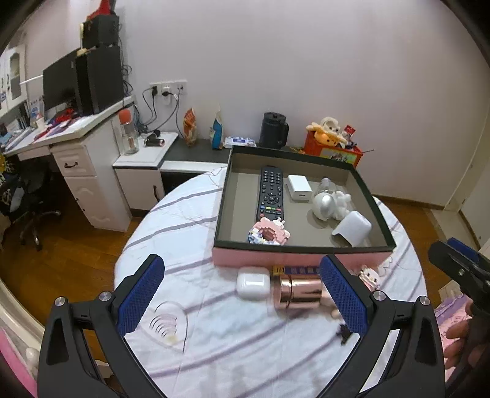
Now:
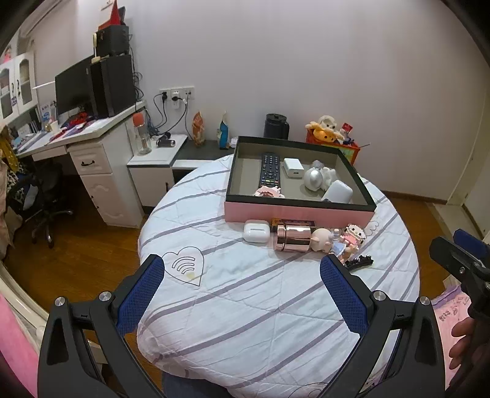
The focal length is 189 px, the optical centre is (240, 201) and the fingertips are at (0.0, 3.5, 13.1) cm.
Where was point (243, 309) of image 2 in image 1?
[237, 379]
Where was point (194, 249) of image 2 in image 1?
[175, 305]
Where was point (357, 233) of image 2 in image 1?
[372, 279]
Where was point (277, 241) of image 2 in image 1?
[280, 297]
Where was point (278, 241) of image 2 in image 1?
[281, 299]
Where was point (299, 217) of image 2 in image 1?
[307, 264]
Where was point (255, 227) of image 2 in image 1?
[252, 279]
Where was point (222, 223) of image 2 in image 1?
[210, 269]
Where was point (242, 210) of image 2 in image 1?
[235, 257]
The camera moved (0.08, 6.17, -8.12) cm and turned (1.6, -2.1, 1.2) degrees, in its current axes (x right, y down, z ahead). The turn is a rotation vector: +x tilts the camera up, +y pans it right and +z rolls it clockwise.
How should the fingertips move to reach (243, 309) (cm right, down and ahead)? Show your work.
Same point in image 1: (237, 379)
Lens distortion: too large to triangulate
Estimated depth ≈ 21.3 cm
Right of the camera ≈ 0.5 cm
Down from the camera ≈ 13.8 cm
Offset = (right, down, depth) − fingertips = (0.5, 13.8, 21.3) − (0.0, 3.5, 13.1) = (0.5, 10.3, 8.2) cm
Would the fingertips close on that exact spot? no
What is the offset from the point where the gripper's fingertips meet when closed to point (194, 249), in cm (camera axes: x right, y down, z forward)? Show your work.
Same point in image 1: (175, 305)
Lens distortion: too large to triangulate
Estimated depth ≈ 27.8 cm
Right of the camera ≈ -7.0 cm
Down from the camera ≈ 7.4 cm
Offset = (right, down, depth) − fingertips = (-7.0, 7.4, 27.8) − (0.0, 3.5, 13.1) = (-7.0, 3.9, 14.7) cm
Would the fingertips close on that exact spot? no
